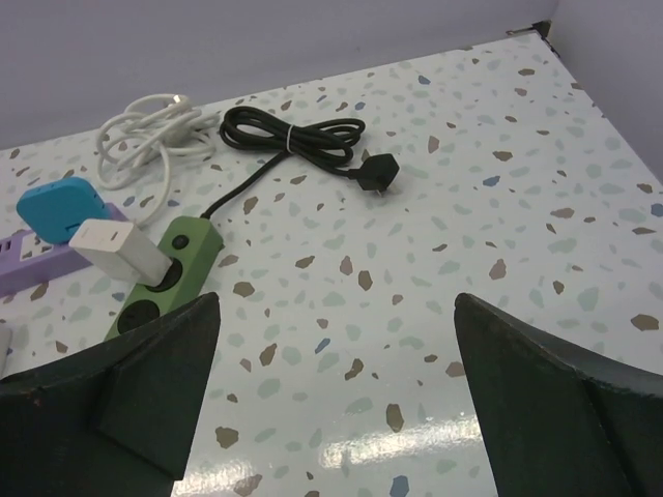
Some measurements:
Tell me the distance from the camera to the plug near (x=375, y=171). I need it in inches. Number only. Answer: 15.2
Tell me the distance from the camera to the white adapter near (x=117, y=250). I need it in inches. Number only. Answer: 12.2
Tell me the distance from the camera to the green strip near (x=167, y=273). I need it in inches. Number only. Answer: 14.2
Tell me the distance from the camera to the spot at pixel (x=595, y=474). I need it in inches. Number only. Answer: 2.7
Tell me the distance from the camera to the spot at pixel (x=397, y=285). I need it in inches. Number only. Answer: 14.1
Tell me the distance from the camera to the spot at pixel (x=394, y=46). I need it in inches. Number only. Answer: 21.5
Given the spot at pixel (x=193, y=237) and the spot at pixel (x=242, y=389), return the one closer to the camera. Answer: spot at pixel (x=242, y=389)
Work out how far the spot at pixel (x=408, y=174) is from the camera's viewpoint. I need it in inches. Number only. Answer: 16.8
